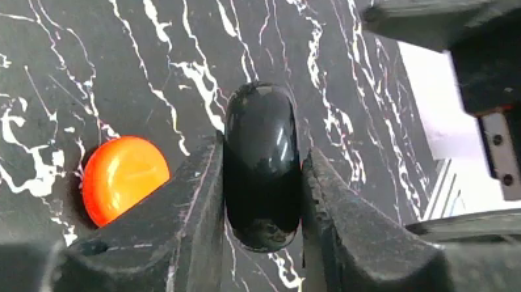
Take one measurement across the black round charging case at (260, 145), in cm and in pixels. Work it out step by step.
Real size: about 4.6 cm
Endpoints: (257, 82), (266, 251)
Size in the image = sqrt((266 - 257)^2 + (251 - 82)^2) = 169 px
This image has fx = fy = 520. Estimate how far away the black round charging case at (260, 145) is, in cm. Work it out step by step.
Depth = focal length * real size / size in the image = 520 * 4.6 / 169 = 14.2 cm
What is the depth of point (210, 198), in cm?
10.4
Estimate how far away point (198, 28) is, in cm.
34.9
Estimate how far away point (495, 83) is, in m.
0.250
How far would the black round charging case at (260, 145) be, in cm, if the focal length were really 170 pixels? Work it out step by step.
Depth = focal length * real size / size in the image = 170 * 4.6 / 169 = 4.6 cm
